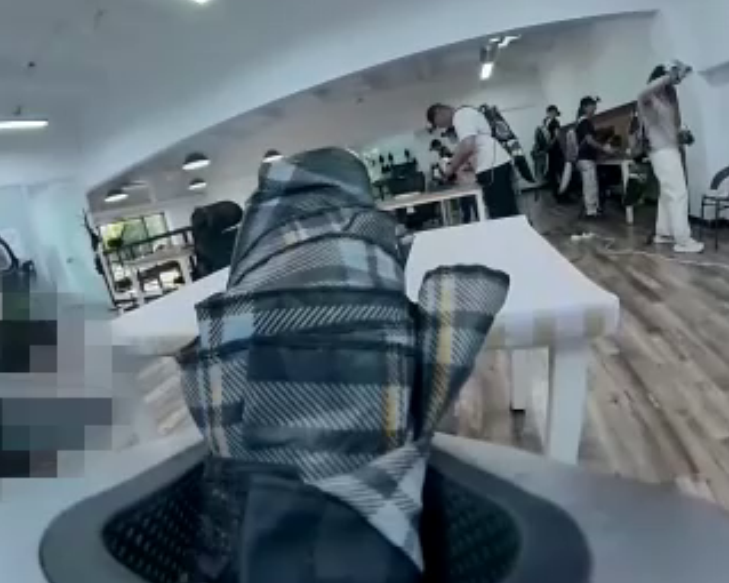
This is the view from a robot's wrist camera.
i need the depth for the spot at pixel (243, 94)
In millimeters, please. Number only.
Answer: 3700
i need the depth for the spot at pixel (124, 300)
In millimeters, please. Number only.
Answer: 5068
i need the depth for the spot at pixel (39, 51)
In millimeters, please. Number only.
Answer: 2588
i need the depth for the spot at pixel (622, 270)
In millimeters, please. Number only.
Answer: 2687
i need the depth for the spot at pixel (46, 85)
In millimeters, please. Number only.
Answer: 3215
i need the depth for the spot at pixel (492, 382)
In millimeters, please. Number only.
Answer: 1699
